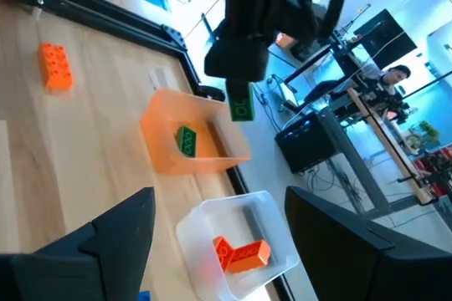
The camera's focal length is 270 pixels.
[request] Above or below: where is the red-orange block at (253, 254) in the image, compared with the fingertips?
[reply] below
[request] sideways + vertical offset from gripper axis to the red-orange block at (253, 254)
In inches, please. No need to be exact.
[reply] right 3 inches, down 9 inches
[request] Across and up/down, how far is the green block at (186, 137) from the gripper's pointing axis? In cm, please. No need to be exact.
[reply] left 3 centimetres, down 9 centimetres
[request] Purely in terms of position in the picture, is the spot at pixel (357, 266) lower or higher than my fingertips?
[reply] lower
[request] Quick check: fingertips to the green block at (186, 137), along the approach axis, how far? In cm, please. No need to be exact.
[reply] ~36 centimetres
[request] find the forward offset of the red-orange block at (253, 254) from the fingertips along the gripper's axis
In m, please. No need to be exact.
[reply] ~0.22 metres
